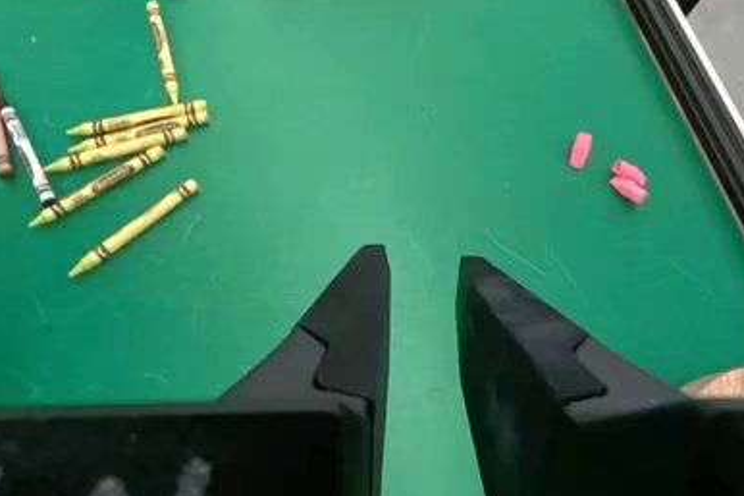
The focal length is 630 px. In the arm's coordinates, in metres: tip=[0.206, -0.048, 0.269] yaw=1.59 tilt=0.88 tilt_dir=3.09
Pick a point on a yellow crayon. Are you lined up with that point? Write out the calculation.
Yellow crayon: at (187, 190)
Spot straight below the gripper: (347, 440)
Offset right in the image: about -0.106 m
Offset up in the image: about 0.145 m
Image right, in the arm's axes = (cos(yaw), sin(yaw)) = (cos(1.59), sin(1.59)) = (-0.019, 1.000)
Image up, in the arm's axes = (-sin(yaw), cos(yaw)) = (-1.000, -0.019)
Move = offset right * image right + offset up * image up = -0.106 * (-0.019, 1.000) + 0.145 * (-1.000, -0.019) = (-0.143, -0.109) m
Goal = tip + move = (0.206, -0.048) + (-0.143, -0.109) = (0.063, -0.157) m
Length of the move = sqrt((-0.143)^2 + (-0.109)^2) = 0.180 m
Lined up (within 0.02 m)? 0.180 >= 0.02, so no
